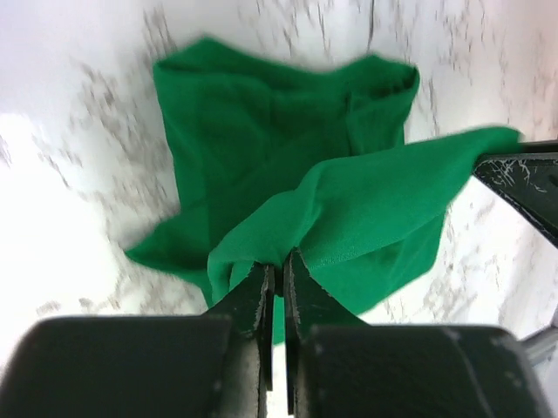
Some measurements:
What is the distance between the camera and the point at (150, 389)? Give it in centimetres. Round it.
approx. 3cm
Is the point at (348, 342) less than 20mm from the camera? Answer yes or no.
no
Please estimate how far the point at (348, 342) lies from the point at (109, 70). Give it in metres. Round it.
approx. 0.21m
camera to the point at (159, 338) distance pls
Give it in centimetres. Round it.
approx. 3cm
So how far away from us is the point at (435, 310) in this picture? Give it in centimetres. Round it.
approx. 44cm
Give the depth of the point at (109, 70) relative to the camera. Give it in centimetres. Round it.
approx. 19cm
